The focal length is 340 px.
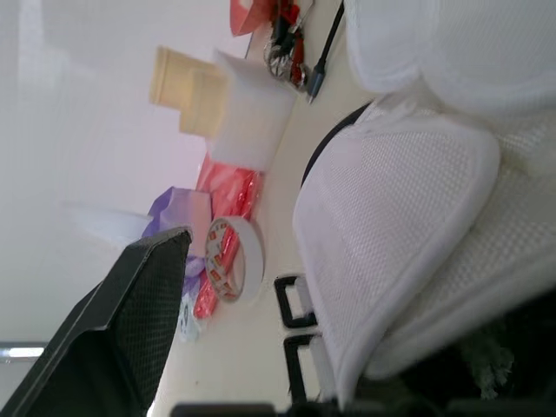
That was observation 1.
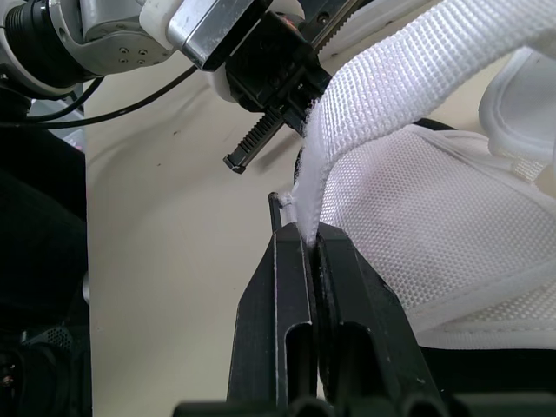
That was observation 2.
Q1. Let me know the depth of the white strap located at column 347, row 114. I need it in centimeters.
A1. 7.2 cm, roughly.

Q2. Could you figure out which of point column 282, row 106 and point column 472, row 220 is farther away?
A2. Point column 282, row 106, I'd say.

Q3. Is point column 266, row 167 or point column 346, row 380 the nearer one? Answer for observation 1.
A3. Point column 346, row 380 is nearer the lens.

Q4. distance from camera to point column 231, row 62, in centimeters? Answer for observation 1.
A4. Looks like 28.1 cm.

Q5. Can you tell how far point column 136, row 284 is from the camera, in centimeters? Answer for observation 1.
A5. Looks like 6.7 cm.

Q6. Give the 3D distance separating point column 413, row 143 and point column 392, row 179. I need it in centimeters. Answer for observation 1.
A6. It comes to 1.0 cm.

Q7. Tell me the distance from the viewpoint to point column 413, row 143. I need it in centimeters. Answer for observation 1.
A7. Depth: 8.3 cm.

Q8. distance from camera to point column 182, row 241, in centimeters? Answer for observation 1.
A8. It's 9.5 cm away.

